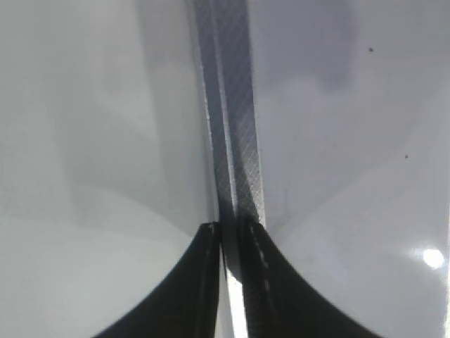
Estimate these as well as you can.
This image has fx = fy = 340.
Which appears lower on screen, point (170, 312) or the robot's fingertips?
Point (170, 312) is lower in the image.

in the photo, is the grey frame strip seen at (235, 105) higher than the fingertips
Yes.

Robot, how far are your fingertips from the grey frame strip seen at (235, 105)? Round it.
5 cm in a straight line.

